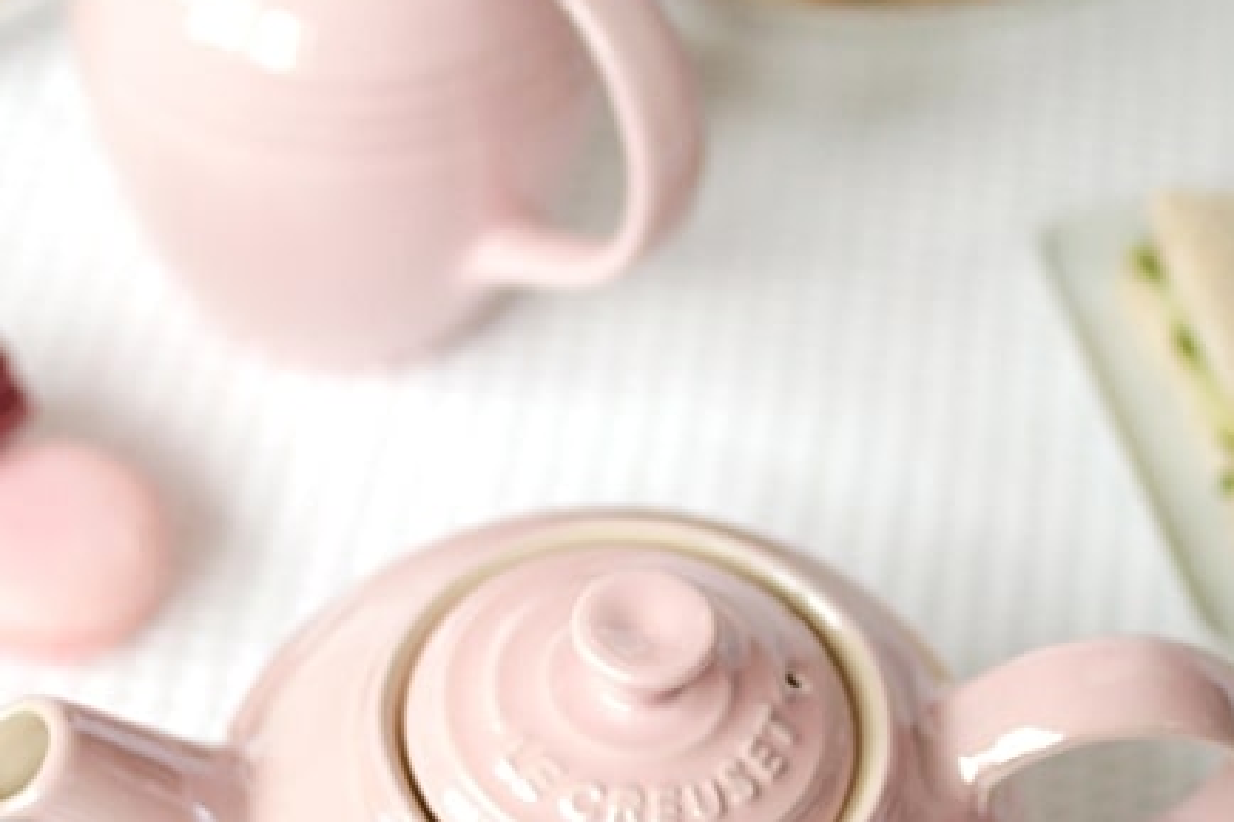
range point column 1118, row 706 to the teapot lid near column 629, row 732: 9 cm
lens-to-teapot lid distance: 71 cm
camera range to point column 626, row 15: 85 cm
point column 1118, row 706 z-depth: 72 cm
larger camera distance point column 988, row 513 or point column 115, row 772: point column 988, row 513
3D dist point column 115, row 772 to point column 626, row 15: 21 cm
